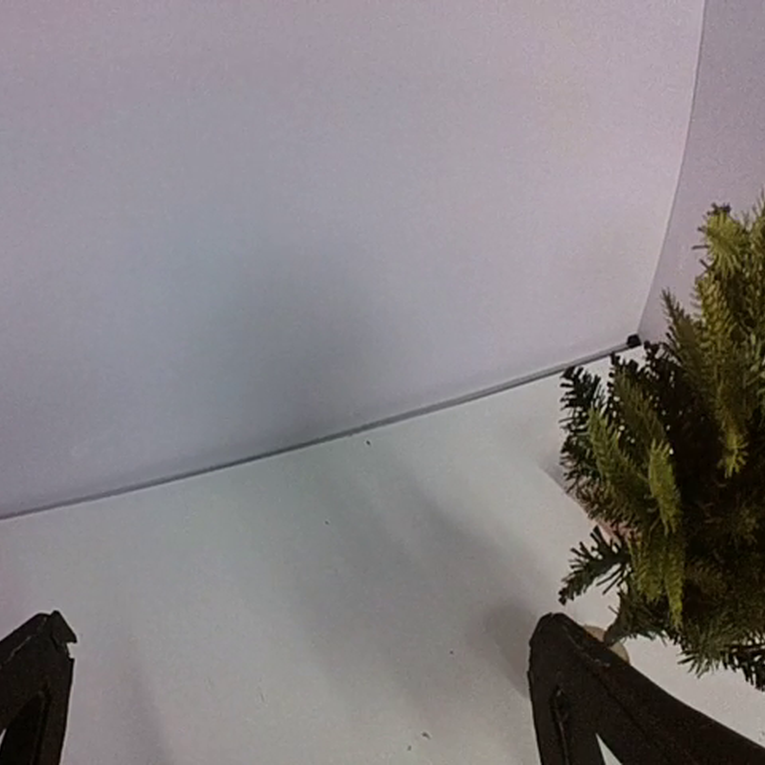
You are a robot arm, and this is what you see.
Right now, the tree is 209mm from the gripper tips.
